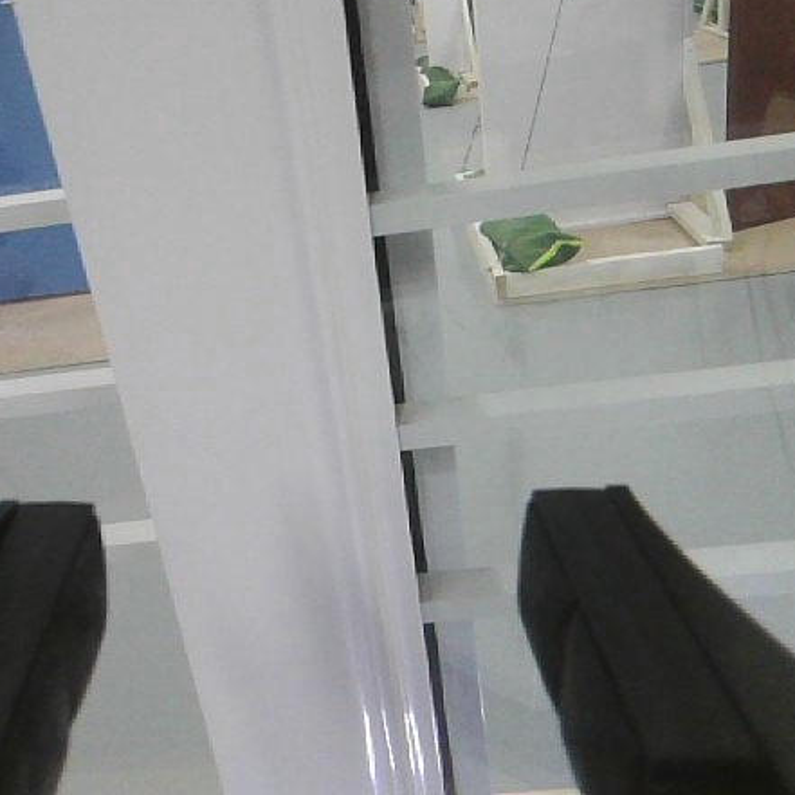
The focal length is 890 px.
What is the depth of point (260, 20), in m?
0.218
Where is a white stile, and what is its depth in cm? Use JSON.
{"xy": [244, 383], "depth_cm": 25.9}
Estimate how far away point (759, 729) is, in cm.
7.1
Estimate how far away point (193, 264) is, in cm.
24.5
